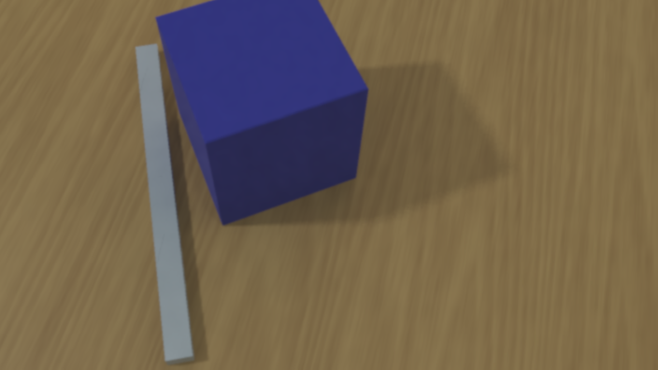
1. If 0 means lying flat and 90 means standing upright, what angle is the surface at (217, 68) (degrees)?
About 0°.
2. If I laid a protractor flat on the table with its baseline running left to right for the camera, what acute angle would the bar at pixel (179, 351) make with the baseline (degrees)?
About 78°.
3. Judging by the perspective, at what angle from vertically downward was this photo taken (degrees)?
About 28°.
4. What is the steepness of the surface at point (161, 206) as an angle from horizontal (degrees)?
About 0°.
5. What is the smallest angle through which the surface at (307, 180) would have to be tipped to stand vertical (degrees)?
About 0°.
